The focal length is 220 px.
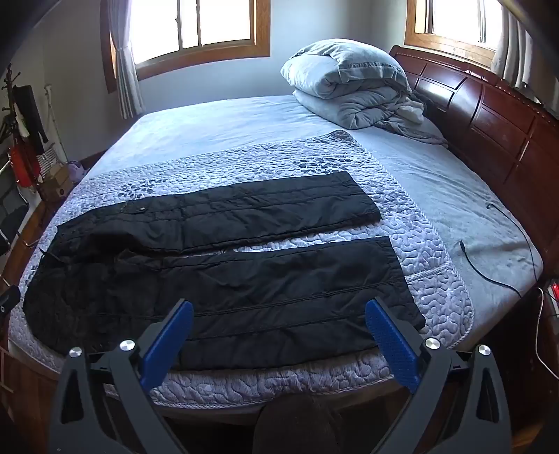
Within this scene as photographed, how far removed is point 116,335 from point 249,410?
24.6 centimetres

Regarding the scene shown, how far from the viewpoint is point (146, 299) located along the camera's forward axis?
307mm

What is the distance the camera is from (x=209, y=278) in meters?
0.354

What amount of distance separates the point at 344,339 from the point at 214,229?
32.8 centimetres

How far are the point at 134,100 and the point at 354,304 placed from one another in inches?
91.08

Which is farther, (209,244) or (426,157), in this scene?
(426,157)

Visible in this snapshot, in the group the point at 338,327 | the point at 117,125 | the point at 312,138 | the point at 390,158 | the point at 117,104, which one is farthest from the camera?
the point at 117,125

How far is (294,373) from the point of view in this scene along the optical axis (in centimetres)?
26.6

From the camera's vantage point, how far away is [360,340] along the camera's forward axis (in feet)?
0.932

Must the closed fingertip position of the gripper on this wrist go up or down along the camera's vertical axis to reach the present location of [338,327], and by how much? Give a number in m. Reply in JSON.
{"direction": "down", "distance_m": 0.101}

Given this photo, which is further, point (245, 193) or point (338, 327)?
point (245, 193)

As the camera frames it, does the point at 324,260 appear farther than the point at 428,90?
No

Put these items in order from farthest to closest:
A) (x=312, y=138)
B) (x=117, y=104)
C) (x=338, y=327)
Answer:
(x=117, y=104) > (x=312, y=138) > (x=338, y=327)

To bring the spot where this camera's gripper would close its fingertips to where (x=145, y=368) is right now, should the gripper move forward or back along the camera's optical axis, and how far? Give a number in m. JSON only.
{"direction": "back", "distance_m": 0.067}

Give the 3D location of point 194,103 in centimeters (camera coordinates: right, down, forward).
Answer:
(-83.4, -132.3, 169.4)

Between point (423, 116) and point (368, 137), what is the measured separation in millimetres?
443

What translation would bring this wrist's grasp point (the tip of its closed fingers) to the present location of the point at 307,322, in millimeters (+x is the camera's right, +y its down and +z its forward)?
(43, 92, 178)

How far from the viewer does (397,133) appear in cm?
86.9

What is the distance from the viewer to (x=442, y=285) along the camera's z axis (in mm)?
341

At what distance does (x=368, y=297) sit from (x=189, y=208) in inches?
17.20

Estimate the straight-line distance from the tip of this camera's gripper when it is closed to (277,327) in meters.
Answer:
0.199

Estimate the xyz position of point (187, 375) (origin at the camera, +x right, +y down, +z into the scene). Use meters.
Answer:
(-0.139, 0.208, 0.254)

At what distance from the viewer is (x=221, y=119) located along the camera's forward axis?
3.397 feet

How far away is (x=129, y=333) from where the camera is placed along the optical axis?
0.845ft

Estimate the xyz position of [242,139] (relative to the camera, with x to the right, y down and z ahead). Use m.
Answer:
(-0.152, -0.414, 0.827)

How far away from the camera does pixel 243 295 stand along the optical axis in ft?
1.105

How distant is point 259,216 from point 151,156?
682 millimetres
